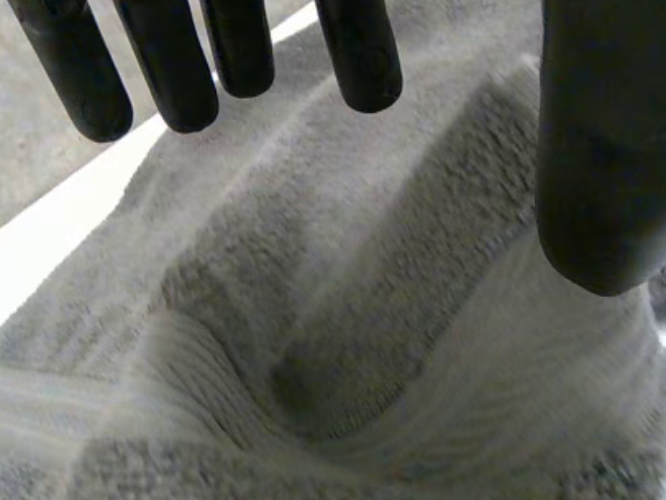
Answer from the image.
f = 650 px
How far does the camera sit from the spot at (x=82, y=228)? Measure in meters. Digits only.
0.509
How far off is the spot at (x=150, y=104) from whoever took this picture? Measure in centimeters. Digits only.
65.1
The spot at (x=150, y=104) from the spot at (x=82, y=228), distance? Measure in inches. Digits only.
7.7
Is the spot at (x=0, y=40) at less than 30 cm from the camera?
no
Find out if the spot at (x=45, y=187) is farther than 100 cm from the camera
no
